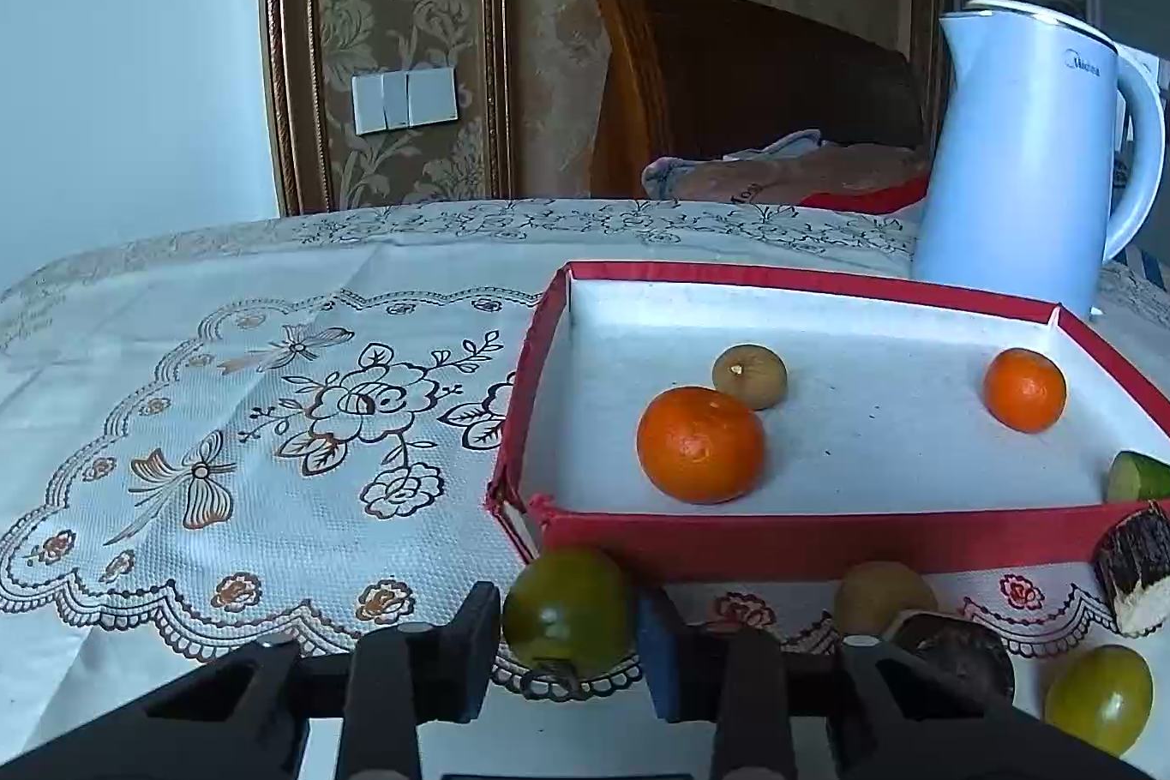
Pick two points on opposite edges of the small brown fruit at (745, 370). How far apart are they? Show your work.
True span ~ 3.3 cm
Opposite edges: (719, 356), (786, 393)
Apparent span = sqrt((786 - 719)**2 + (393 - 356)**2) = 77 px
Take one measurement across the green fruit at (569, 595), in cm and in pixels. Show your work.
True span ~ 3.2 cm
Opposite edges: (569, 547), (569, 679)
Apparent span = 679 - 547 = 132 px
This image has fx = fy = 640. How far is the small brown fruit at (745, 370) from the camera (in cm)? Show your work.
Depth = focal length * true span / apparent span = 640 * 3.3 / 77 = 27.4 cm
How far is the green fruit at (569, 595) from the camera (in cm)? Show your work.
Depth = focal length * true span / apparent span = 640 * 3.2 / 132 = 15.5 cm
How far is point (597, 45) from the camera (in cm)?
110.4
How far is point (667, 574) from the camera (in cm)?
18.4
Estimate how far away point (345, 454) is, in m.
0.248
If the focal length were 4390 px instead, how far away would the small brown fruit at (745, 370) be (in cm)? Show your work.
Depth = focal length * true span / apparent span = 4390 * 3.3 / 77 = 188.1 cm
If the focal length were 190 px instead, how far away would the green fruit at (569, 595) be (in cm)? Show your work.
Depth = focal length * true span / apparent span = 190 * 3.2 / 132 = 4.6 cm
